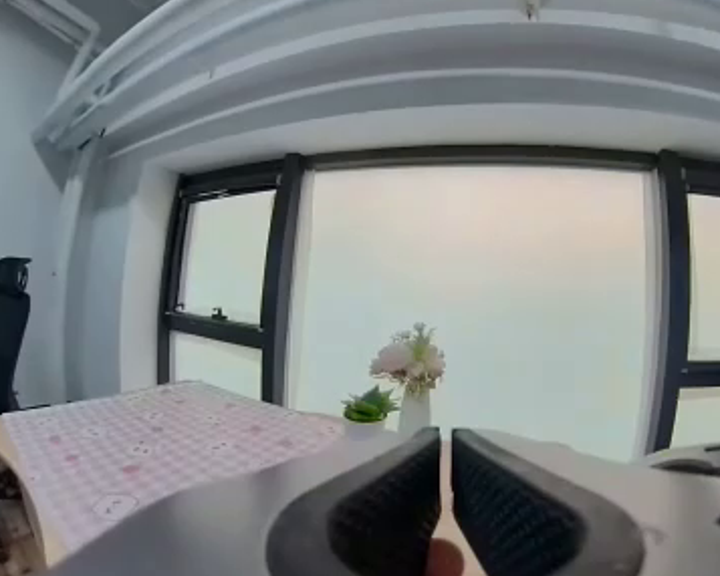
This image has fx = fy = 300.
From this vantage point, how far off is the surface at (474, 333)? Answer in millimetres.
That's 1137 millimetres.
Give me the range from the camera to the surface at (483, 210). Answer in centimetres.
It's about 114.4 centimetres away.
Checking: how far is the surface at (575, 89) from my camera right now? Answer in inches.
27.9 inches, roughly.
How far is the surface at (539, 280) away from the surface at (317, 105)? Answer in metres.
That's roughly 1.124 metres.
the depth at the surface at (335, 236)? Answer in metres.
Approximately 1.452 metres.
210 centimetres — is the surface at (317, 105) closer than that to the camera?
yes
